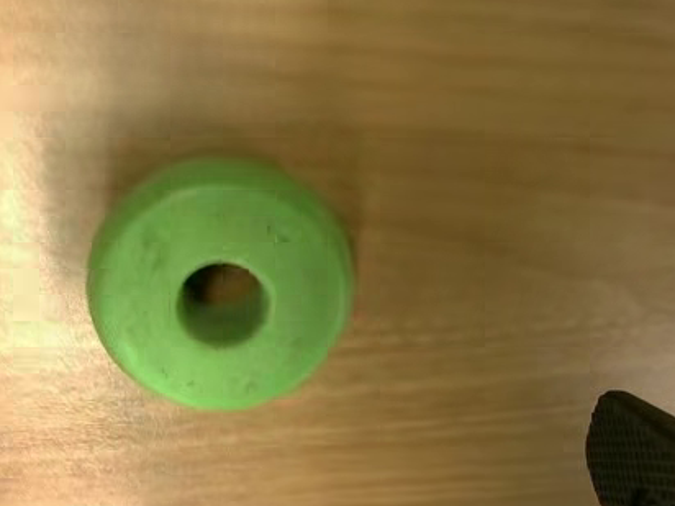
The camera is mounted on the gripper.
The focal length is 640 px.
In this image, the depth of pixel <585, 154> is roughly 0.15 m.
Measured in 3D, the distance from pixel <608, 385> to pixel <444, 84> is 0.09 m.
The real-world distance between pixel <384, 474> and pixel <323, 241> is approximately 0.08 m.
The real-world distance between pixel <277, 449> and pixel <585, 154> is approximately 0.10 m.
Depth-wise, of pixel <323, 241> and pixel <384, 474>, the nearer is pixel <323, 241>.
